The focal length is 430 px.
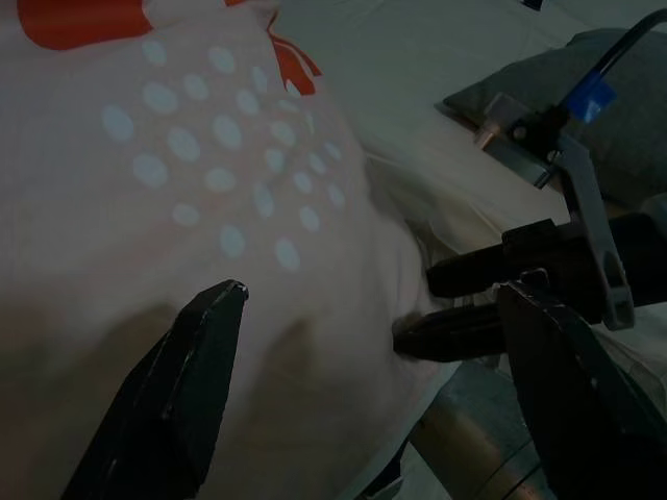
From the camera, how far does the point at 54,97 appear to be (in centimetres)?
12.1

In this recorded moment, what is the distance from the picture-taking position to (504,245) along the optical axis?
0.218 meters

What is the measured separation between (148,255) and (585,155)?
0.174 m

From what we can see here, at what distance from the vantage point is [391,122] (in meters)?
0.494

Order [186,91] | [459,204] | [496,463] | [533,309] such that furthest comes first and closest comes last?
[459,204]
[496,463]
[186,91]
[533,309]

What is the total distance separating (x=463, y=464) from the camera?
0.239 m

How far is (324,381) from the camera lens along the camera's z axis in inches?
6.46

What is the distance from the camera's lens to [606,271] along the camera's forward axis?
17.6cm

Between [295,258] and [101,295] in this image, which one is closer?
[101,295]

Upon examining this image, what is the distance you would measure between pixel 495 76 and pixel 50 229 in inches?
20.90

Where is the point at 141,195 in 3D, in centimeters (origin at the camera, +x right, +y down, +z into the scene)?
(-6.0, -1.6, 13.0)

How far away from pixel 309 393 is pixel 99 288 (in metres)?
0.083

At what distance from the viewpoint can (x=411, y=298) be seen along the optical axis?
0.240 meters

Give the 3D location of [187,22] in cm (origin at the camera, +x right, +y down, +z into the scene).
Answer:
(-5.6, -8.5, 15.9)

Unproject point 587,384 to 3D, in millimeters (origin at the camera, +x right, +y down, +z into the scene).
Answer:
(41, 23, 70)

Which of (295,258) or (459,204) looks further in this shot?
(459,204)

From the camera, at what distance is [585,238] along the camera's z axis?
0.183 metres

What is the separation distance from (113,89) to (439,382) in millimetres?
215

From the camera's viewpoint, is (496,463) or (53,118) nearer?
(53,118)

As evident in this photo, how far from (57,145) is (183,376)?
0.087 meters

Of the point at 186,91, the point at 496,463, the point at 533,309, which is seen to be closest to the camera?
the point at 533,309

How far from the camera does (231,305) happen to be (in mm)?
97

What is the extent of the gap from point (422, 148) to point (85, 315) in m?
0.424
